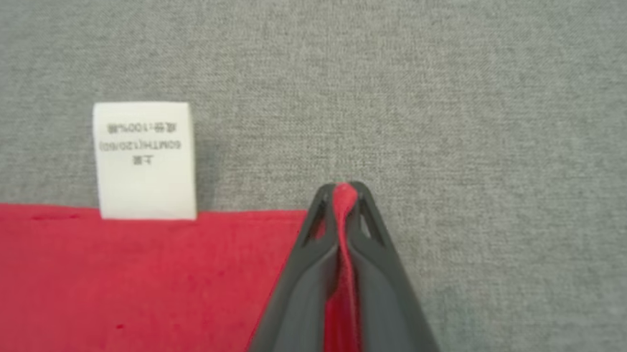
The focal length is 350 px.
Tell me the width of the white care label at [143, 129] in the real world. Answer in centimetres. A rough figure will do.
Approx. 3 cm
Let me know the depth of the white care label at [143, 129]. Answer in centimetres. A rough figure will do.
Approx. 10 cm
